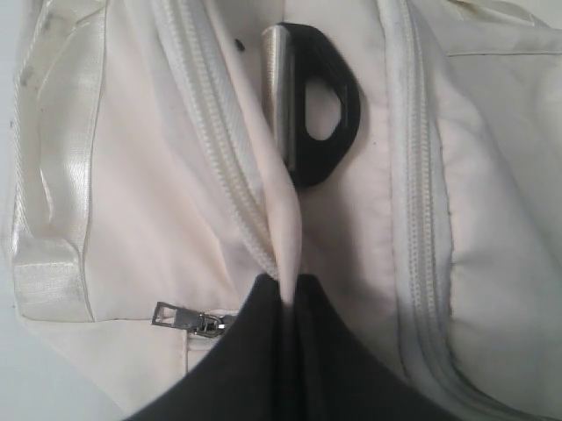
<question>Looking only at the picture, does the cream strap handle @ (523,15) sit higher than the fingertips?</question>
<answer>yes</answer>
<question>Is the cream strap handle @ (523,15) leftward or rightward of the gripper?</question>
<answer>right</answer>
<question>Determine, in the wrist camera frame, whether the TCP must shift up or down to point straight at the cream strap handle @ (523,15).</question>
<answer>up</answer>
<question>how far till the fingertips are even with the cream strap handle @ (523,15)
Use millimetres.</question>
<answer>258 millimetres</answer>
